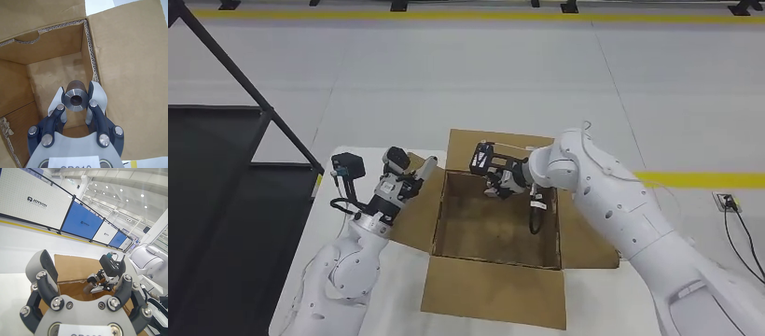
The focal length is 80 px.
### What's the camera-distance offset of the surface at (73, 60) beyond the surface at (149, 112)? Round it. Tell me briefly.
16 cm.

### depth of the surface at (145, 13)
Round it. Tell me briefly.
11 cm from the camera.

### Depth to the short metal cylinder at pixel (76, 97), please. Round it. Tell me briefly.
11 cm.

